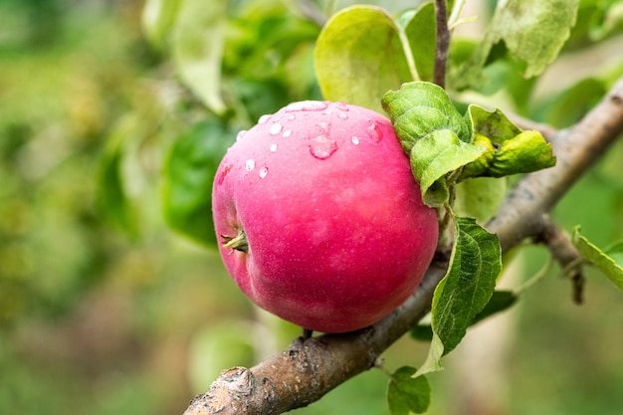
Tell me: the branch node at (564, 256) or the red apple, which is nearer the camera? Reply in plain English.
Comparing the branch node at (564, 256) and the red apple, the smaller distance from the camera belongs to the red apple.
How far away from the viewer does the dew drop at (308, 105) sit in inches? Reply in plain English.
The camera sees the dew drop at (308, 105) at a depth of 14.2 in.
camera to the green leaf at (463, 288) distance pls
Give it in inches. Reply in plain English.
The depth at the green leaf at (463, 288) is 13.3 in.
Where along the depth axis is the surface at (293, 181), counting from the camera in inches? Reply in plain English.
The z-distance from the camera to the surface at (293, 181) is 13.3 in.
